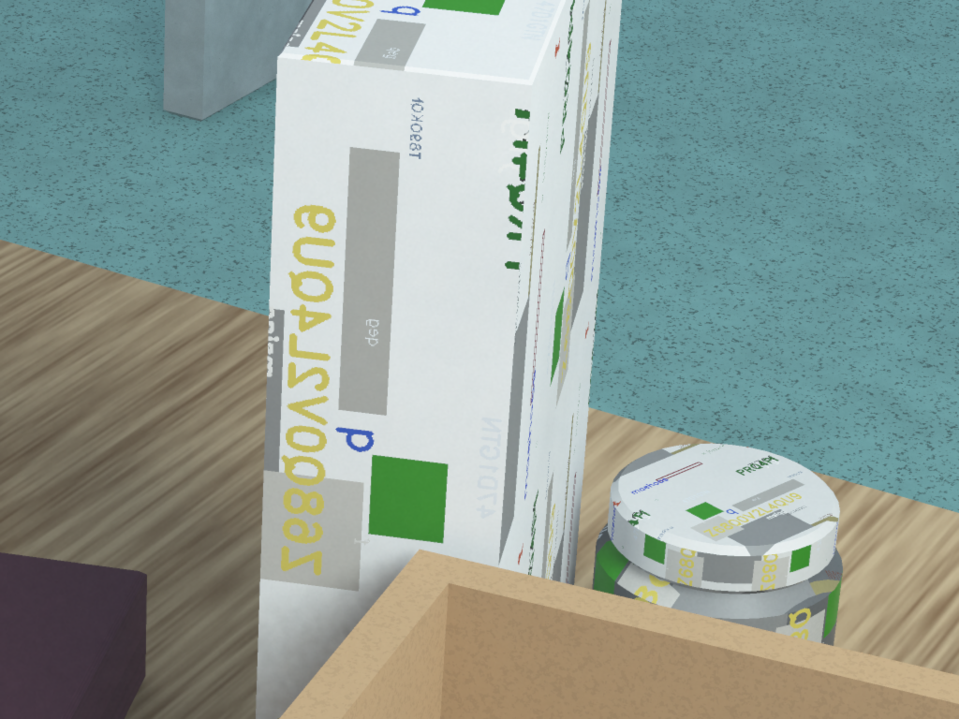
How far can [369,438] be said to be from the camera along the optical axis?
72.1 centimetres

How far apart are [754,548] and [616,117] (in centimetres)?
220.6

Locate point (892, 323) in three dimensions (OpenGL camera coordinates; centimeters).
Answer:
(34.1, 3.0, -269.2)

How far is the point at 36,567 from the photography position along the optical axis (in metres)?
0.969

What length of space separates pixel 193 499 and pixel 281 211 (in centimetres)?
40.6

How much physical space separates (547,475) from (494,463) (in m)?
0.107

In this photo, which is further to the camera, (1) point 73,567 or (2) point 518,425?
(1) point 73,567

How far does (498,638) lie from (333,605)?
4.6cm

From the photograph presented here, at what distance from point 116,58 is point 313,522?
2444 millimetres

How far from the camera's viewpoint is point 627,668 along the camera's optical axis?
0.706 m

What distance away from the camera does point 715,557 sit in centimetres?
88.3

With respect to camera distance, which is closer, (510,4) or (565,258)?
(510,4)

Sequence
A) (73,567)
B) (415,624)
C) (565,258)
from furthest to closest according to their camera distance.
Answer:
1. (73,567)
2. (565,258)
3. (415,624)

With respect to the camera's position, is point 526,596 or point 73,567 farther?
point 73,567

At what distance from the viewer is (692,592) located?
89.1 cm

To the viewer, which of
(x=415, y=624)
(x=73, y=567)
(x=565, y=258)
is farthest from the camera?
(x=73, y=567)

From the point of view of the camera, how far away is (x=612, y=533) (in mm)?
907

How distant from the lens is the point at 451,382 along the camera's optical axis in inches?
28.03

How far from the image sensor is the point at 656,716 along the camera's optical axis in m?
0.708

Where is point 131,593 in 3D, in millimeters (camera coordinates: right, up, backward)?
(-102, -69, -961)

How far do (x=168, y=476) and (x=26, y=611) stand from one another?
6.63 inches

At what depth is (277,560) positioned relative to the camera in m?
0.738

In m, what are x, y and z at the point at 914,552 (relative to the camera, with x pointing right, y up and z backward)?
(0.145, -0.065, -1.091)
